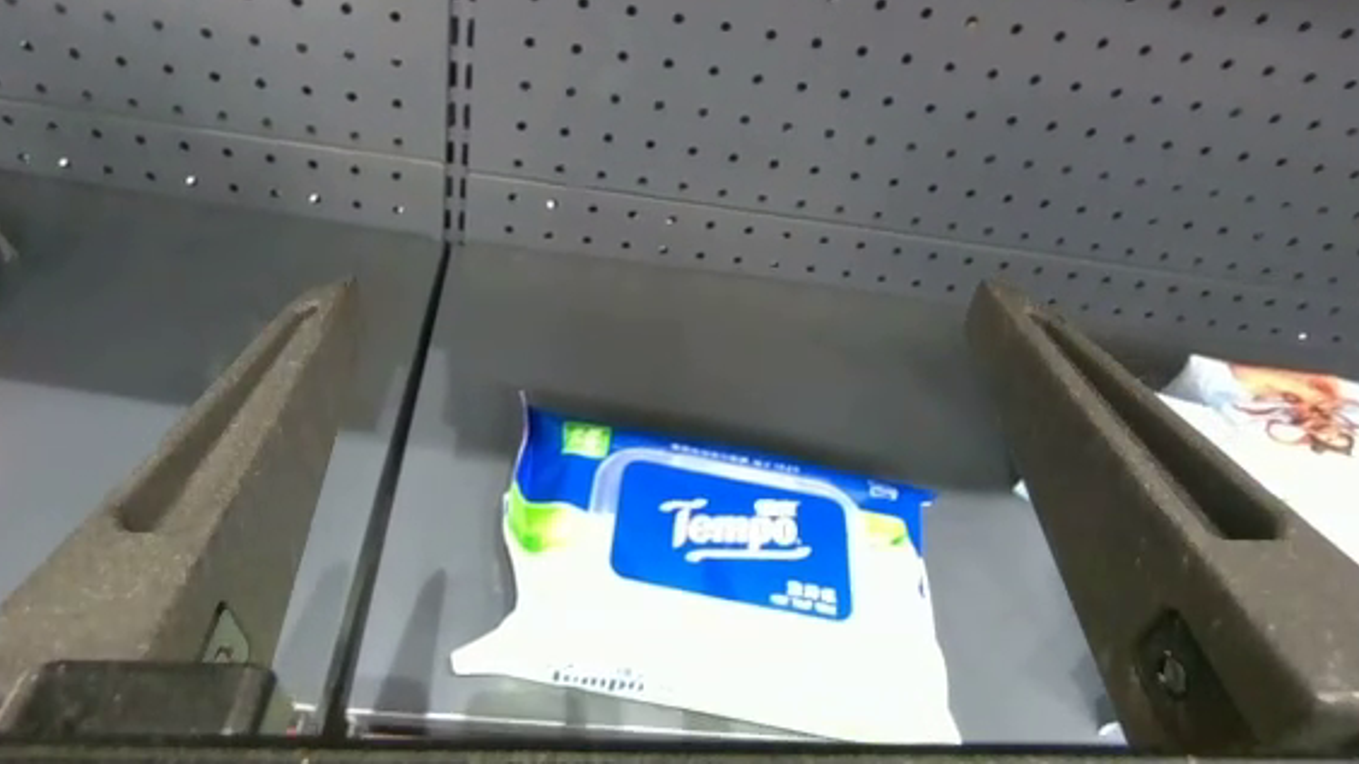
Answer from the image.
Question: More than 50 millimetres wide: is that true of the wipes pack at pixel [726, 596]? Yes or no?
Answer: Yes.

